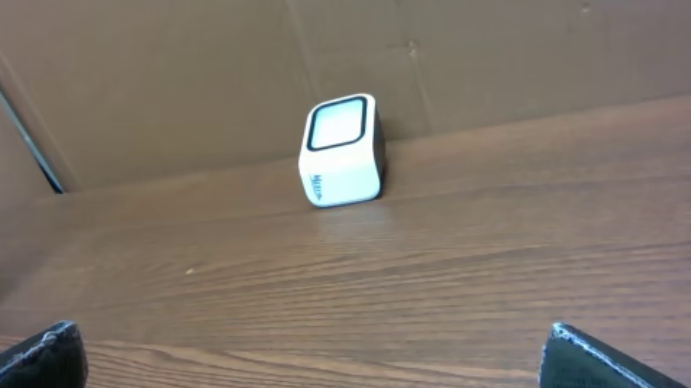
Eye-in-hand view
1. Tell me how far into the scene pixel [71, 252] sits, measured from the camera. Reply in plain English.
The depth of pixel [71, 252] is 67.2 cm.
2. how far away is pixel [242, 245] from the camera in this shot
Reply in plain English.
The z-distance from the camera to pixel [242, 245] is 53.4 cm.
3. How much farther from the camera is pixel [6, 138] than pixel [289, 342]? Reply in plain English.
The front-to-back separation from pixel [289, 342] back to pixel [6, 138] is 60.9 cm.
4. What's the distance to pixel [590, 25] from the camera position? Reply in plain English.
The image puts pixel [590, 25] at a depth of 51.8 cm.
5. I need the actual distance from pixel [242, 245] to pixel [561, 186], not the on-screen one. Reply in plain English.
The actual distance between pixel [242, 245] and pixel [561, 186] is close to 33.5 cm.
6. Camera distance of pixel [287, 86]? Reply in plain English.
Pixel [287, 86] has a depth from the camera of 68.1 cm.
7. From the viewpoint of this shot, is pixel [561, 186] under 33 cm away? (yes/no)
no
